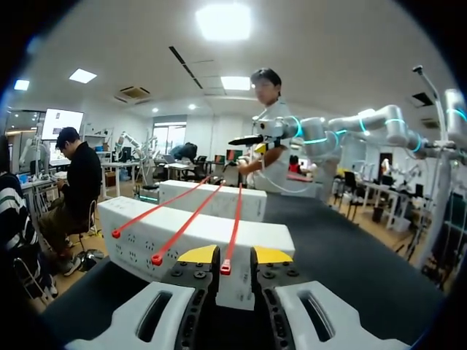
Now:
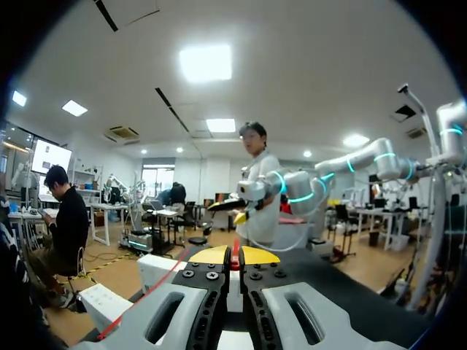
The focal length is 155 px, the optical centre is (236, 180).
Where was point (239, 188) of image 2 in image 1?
[259, 125]
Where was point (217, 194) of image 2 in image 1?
[228, 150]
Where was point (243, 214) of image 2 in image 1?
[263, 145]
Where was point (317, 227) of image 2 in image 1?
[324, 189]
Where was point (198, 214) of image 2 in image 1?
[208, 170]
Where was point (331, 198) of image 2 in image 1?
[341, 166]
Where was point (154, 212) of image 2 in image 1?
[166, 165]
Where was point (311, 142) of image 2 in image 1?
[326, 108]
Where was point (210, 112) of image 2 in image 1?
[225, 70]
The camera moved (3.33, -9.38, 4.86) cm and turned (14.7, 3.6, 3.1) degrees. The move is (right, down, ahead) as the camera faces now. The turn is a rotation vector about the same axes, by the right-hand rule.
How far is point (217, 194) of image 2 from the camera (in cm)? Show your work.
Same point in image 1: (228, 150)
Lens distortion: small
Corrected for the turn = (228, 150) rotated by (-14.7, -3.6, -3.1) degrees = (218, 191)
Shift in y = 191 - 194 = -3 px, too small to triangulate
Depth by eye ≈ 467.9 cm
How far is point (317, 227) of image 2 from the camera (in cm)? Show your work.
Same point in image 1: (324, 189)
Lens distortion: too large to triangulate
Depth by eye ≈ 222.0 cm
